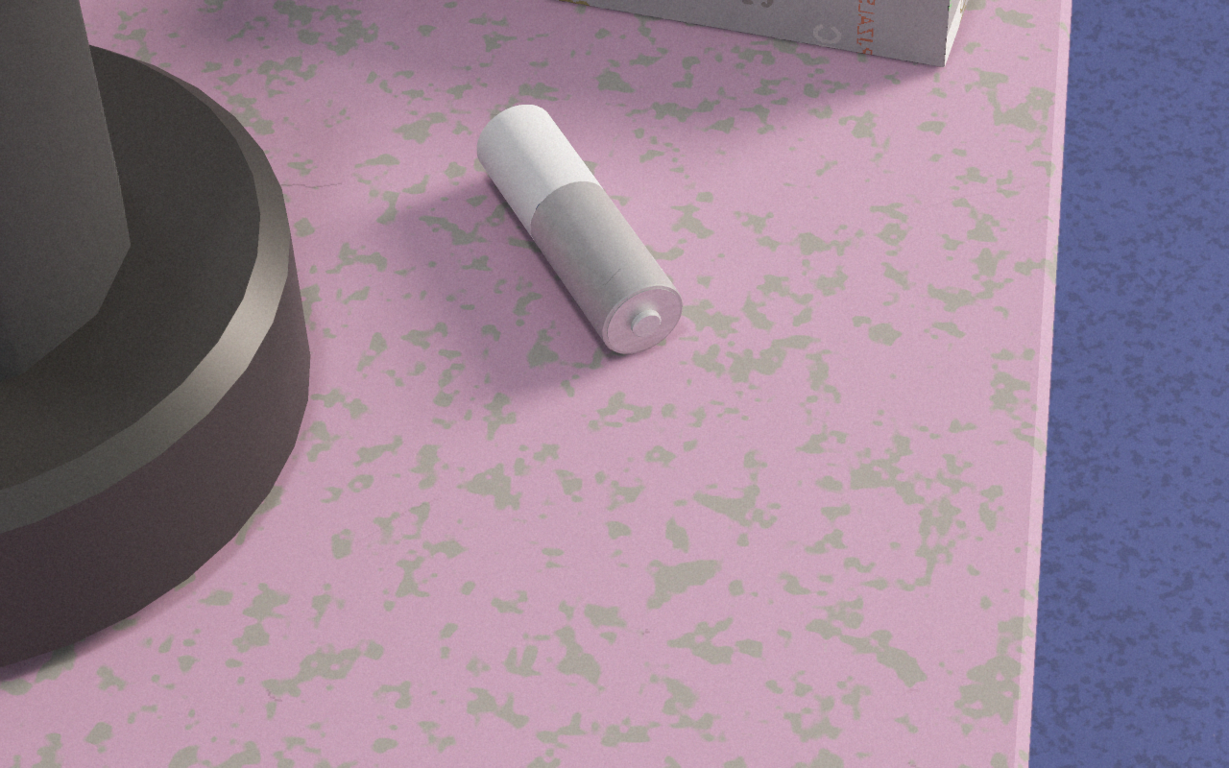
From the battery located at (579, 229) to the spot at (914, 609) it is 8.5cm.
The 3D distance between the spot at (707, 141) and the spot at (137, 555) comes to 13.5cm.
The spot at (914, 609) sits 38.0cm from the camera.
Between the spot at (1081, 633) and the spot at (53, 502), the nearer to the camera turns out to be the spot at (53, 502).
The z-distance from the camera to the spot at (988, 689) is 36.9cm.
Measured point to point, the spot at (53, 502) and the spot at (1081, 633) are 115.5cm apart.
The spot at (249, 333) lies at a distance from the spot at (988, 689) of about 11.8cm.
